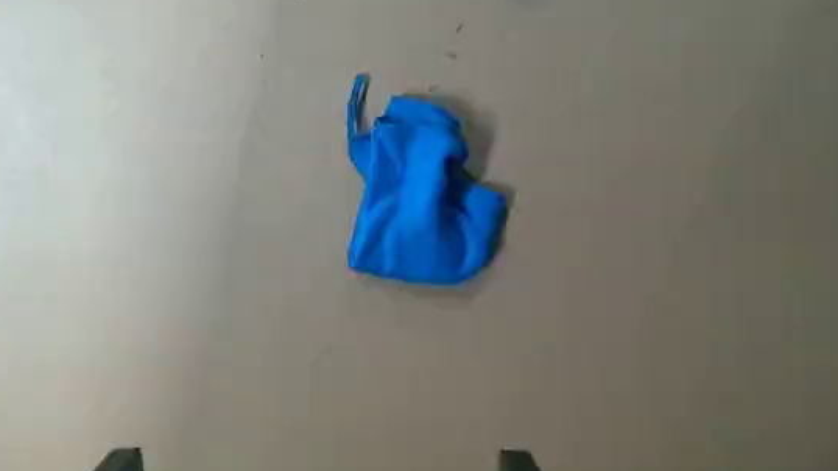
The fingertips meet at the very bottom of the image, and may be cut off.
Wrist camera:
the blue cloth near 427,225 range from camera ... 46 cm
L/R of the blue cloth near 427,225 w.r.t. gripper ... right
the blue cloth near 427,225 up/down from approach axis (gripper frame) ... 3 cm up
